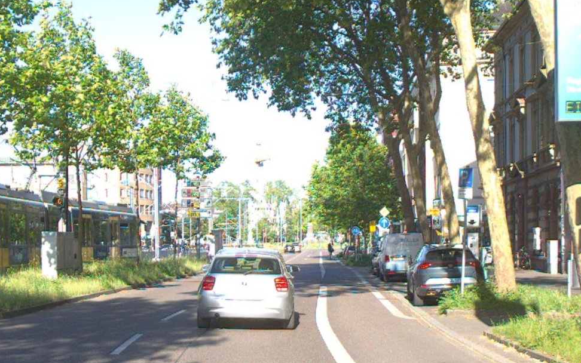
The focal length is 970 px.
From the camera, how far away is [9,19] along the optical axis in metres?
23.0

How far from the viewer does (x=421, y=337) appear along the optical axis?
16273 millimetres

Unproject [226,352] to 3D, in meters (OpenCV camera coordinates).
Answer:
(-0.89, 2.27, 13.33)

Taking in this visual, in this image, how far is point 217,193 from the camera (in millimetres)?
57185

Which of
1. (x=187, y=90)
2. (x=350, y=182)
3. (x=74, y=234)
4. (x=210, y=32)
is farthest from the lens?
(x=350, y=182)

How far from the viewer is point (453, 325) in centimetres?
1823

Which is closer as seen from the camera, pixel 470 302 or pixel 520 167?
pixel 470 302

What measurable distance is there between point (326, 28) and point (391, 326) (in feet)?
74.3

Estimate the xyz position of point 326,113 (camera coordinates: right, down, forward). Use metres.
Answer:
(1.87, -3.44, 51.74)

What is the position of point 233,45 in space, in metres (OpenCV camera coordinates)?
(-2.19, -4.94, 37.19)

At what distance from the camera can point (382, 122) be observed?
47.1 metres

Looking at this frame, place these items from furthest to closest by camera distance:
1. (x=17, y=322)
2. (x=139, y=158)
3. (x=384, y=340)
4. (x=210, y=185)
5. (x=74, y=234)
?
1. (x=210, y=185)
2. (x=139, y=158)
3. (x=74, y=234)
4. (x=17, y=322)
5. (x=384, y=340)

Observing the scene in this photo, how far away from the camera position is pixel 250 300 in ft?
53.5

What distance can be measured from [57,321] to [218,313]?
3.73 m

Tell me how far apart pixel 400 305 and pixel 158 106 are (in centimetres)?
1941

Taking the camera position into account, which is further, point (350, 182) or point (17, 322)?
point (350, 182)

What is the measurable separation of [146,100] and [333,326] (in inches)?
942

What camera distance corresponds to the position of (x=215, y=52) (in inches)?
1449

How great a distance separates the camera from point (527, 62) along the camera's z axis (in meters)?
52.4

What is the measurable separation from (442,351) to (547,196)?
1355 inches

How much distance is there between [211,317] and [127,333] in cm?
147

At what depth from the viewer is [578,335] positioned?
41.7ft

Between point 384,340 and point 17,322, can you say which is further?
point 17,322
